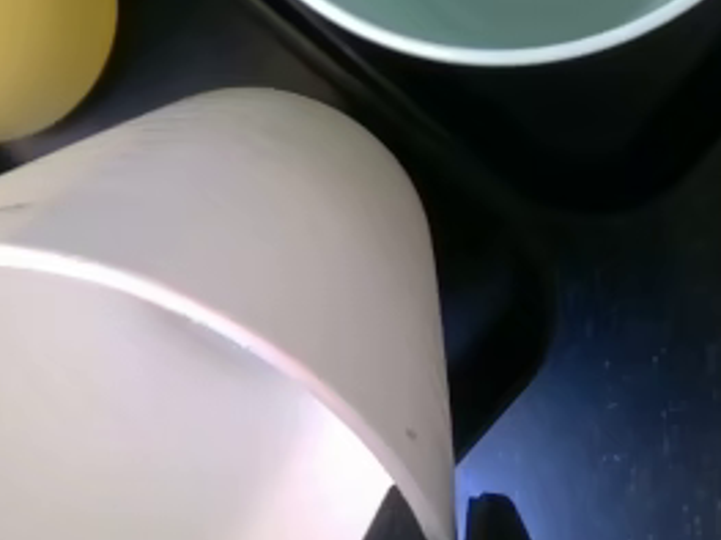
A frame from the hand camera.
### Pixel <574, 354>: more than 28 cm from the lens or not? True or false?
False.

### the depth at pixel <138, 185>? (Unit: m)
0.092

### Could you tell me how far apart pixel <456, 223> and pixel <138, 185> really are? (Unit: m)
0.099

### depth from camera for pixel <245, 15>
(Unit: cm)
18.4

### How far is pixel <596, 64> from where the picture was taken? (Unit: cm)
17.2

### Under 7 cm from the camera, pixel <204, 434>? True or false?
False.

